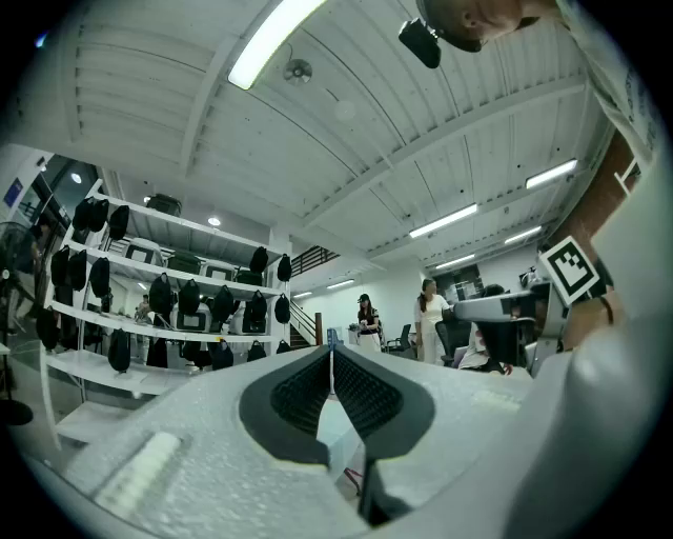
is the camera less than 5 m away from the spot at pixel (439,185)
Yes.
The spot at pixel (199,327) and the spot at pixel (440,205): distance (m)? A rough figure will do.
About 3.8 m.
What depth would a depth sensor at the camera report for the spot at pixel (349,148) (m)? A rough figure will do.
About 1.6 m.
